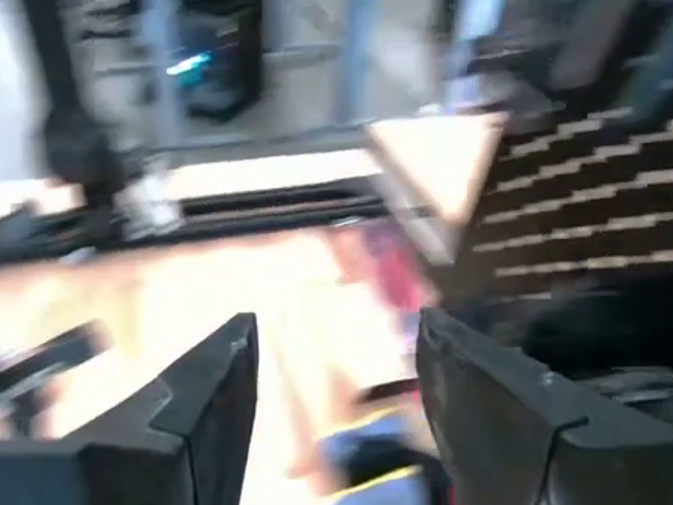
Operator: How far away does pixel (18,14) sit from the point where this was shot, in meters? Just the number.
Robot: 0.403
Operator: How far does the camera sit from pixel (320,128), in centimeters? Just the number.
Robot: 243.0
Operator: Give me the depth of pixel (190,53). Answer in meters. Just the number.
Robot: 2.257
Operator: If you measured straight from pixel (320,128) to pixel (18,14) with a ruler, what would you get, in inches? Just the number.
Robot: 81.7
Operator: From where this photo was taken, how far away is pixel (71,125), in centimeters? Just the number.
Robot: 46.8
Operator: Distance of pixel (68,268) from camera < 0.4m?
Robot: No
